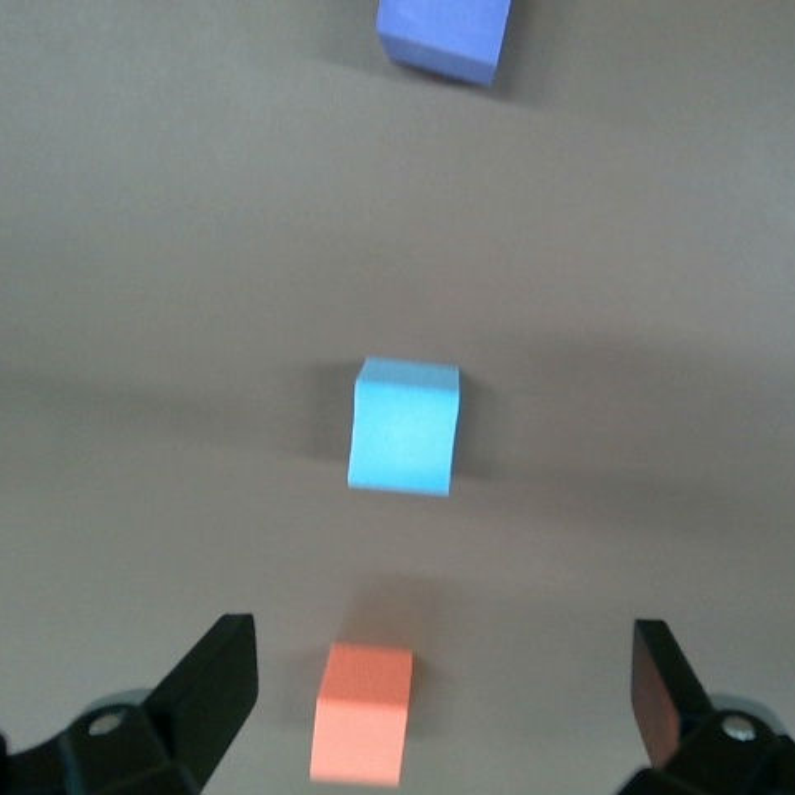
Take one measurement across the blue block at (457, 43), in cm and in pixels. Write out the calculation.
True size: about 5.9 cm
Edges: (383, 43), (501, 43)
Size in the image = 501 - 383 = 118 px
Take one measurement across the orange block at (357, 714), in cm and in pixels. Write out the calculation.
True size: about 5.9 cm
Edges: (317, 709), (406, 720)
Size in the image = sqrt((406 - 317)^2 + (720 - 709)^2) = 90 px
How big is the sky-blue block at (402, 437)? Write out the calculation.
True size: about 8.2 cm
Edges: (398, 491), (410, 361)
Size in the image = sqrt((410 - 398)^2 + (491 - 361)^2) = 131 px
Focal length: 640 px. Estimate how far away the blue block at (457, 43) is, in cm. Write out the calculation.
Distance from the camera = focal length * true size / size in the image = 640 * 5.9 / 118 = 32.0 cm
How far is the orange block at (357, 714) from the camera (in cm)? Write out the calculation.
Distance from the camera = focal length * true size / size in the image = 640 * 5.9 / 90 = 42.0 cm
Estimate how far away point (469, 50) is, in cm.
30.8
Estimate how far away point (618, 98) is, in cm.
37.4
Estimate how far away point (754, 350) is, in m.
0.426
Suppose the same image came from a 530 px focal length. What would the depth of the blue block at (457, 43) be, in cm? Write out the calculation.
Distance from the camera = focal length * true size / size in the image = 530 * 5.9 / 118 = 26.5 cm
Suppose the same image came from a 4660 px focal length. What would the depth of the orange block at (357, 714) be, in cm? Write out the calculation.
Distance from the camera = focal length * true size / size in the image = 4660 * 5.9 / 90 = 305.5 cm
